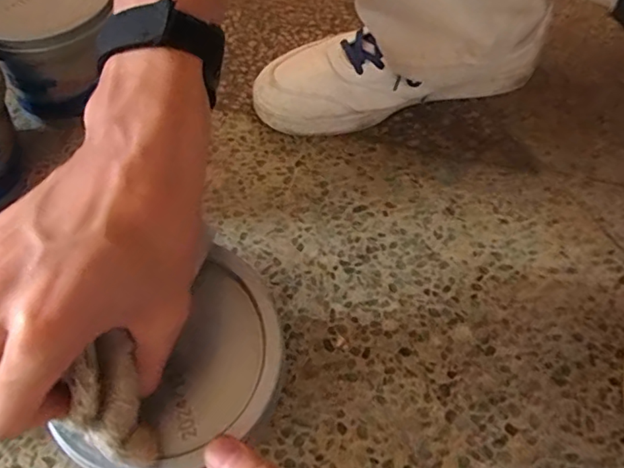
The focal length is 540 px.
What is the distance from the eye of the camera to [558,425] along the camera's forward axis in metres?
0.392

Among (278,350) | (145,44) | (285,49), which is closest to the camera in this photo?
(145,44)

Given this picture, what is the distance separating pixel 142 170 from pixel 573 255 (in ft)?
1.204

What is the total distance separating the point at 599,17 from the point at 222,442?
582 millimetres

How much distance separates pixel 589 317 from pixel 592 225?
84 mm

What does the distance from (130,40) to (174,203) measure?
0.257ft

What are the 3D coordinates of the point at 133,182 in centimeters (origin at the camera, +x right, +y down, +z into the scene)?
(-7.4, -2.2, 21.6)

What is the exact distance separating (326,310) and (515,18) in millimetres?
265

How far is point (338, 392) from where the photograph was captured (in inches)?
15.20

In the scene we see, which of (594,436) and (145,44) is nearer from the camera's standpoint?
(145,44)

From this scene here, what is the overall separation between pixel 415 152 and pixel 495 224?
9.2 centimetres

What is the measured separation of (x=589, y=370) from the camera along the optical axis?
0.412 meters

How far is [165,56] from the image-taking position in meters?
0.230

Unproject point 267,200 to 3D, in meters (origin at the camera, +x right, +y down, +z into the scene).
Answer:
(-0.039, -0.029, 0.457)

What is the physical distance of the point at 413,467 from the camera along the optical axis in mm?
370

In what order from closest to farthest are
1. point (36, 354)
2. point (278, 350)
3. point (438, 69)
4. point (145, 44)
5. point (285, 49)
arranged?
point (36, 354) < point (145, 44) < point (278, 350) < point (438, 69) < point (285, 49)

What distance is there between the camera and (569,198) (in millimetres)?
487

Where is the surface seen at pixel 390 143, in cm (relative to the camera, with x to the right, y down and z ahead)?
(6.9, -8.4, 50.0)

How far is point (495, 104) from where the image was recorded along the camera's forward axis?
1.752ft

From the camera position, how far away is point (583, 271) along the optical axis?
1.486 ft

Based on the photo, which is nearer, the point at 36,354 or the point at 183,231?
the point at 36,354

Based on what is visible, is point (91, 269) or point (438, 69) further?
point (438, 69)

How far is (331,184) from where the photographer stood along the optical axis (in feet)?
1.547
